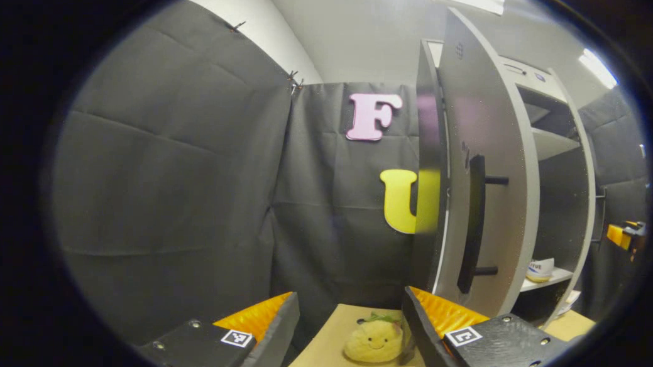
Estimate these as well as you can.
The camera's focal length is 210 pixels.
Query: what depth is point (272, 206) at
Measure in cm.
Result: ~113.7 cm
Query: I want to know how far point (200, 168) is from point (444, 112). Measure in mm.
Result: ~870 mm
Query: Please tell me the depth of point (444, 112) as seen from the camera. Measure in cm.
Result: ~41.4 cm
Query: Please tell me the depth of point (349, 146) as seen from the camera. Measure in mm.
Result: ~1125 mm
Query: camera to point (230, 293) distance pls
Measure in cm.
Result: ~75.8 cm
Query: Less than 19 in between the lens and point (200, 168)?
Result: no
